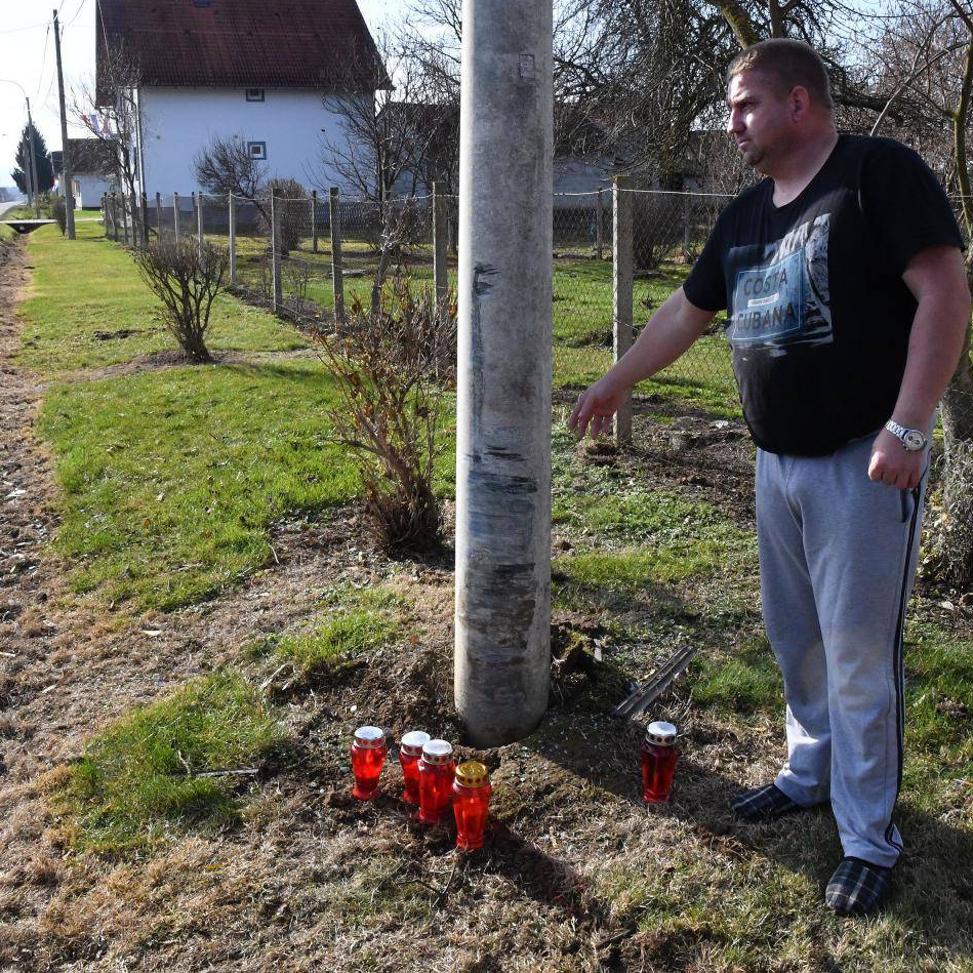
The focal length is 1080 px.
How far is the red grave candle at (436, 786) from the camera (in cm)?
297.5
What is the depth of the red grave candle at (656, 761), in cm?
298.4
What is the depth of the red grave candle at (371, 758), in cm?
310.2
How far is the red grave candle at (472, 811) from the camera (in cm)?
286.1
